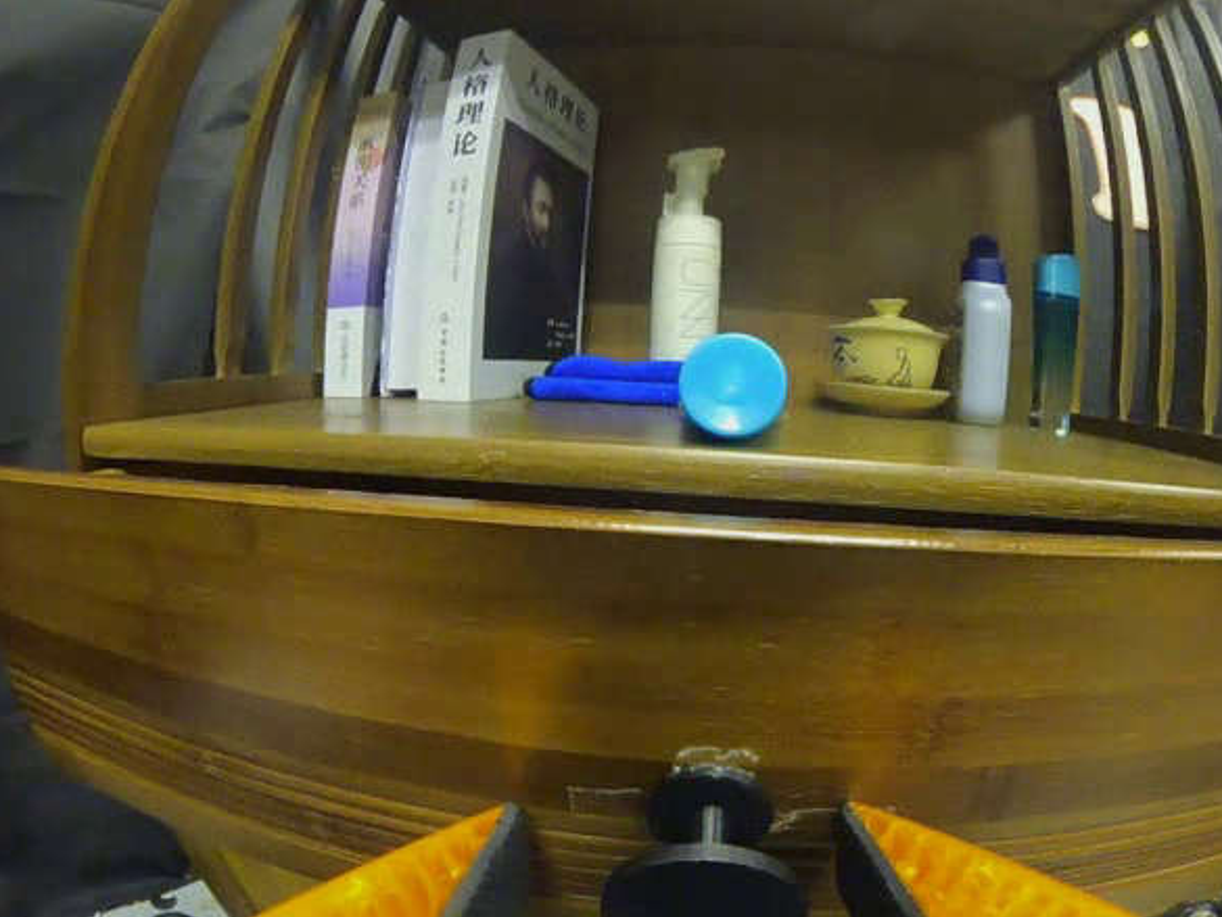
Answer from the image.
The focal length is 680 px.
(1) Do you think the blue cup or the small lidded tea bowl is closer to the camera?
Solution: the blue cup
(2) Could you estimate how far the white pump bottle at pixel (688, 260) is from the camera?
Solution: roughly 403 millimeters
(3) 10 millimeters: is the blue cup wider than that? Reply YES or NO.
Solution: YES
(4) If you measured straight from the drawer at pixel (725, 669) to the folded blue cloth at pixel (604, 387) with a ruler, what would you get?
Solution: roughly 272 millimeters
(5) Can you tell how far the table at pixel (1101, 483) is from the camera?
Solution: roughly 178 millimeters
